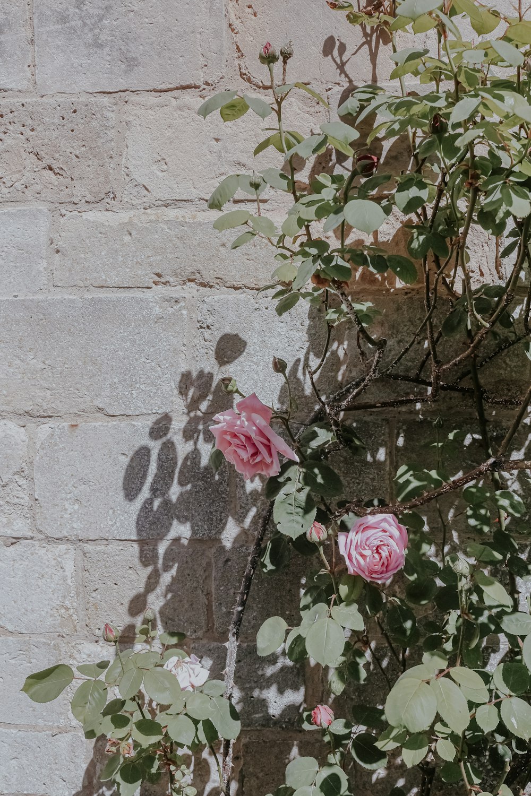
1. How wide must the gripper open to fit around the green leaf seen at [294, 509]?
4.8 centimeters
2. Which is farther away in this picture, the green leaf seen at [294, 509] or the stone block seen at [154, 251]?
the stone block
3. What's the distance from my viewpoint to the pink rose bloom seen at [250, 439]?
85.6 centimeters
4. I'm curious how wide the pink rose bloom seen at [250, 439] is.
8.7 centimeters
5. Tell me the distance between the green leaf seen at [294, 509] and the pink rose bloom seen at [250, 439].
9.9 centimeters
